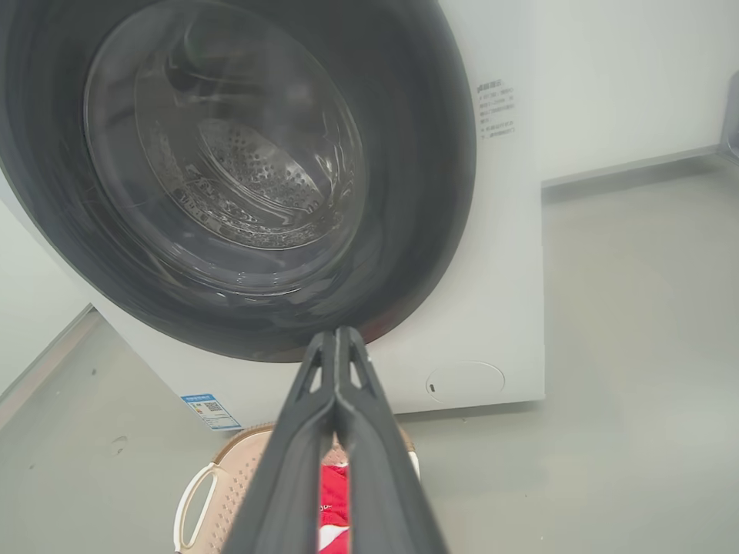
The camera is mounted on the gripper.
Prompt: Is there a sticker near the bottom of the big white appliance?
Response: Yes, a blue and white one

Prompt: Guess how far the washing machine at (501, 308) is from the lens. Use centimetres.
Response: 42.9 cm

Prompt: is the spot at pixel (532, 232) closer than 90 cm to the camera
Return a boolean.
Response: true

Prompt: The spot at pixel (192, 151) closer than 80 cm to the lens? Return a boolean.
Response: true

Prompt: Between the spot at pixel (220, 408) and the washing machine at (501, 308), how far is it? Use centimetres.
Response: 44.5 cm

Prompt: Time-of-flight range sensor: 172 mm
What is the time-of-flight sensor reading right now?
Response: 172 mm

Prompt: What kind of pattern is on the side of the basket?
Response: Rows of small holes

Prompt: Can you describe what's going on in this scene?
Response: The gripper is in front of a white front-loading machine with a big round dark door and a metal drum visible inside. Below it, on a plain grey floor, sits a pinkish-beige basket with something red and white in it. The walls around are white.

